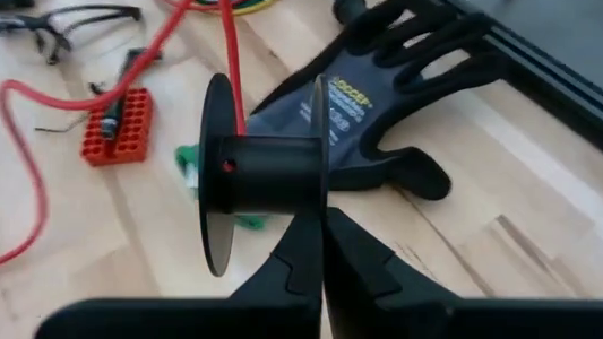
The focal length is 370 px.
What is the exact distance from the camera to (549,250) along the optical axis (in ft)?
0.78

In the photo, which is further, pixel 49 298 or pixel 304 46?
pixel 304 46

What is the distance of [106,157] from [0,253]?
0.09m

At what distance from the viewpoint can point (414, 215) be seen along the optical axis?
0.823ft

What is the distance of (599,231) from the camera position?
246 mm

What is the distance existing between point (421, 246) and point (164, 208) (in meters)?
0.17

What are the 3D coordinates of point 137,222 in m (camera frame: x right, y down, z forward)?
(-0.113, 0.036, 0.247)

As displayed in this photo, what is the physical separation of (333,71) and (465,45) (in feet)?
0.30

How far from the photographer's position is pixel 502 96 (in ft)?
1.00

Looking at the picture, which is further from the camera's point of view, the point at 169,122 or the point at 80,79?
the point at 80,79

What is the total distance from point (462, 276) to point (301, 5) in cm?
28.8

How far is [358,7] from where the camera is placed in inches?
12.68

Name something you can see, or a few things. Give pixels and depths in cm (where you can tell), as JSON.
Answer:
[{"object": "small black spool", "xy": [257, 174], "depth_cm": 11.6}, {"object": "red cord", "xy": [232, 67]}]

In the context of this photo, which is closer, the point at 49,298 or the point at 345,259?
the point at 345,259

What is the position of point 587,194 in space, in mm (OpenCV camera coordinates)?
(195, 17, 259)

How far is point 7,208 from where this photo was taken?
0.25 meters

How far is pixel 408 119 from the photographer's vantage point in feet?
0.96

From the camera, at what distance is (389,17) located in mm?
280
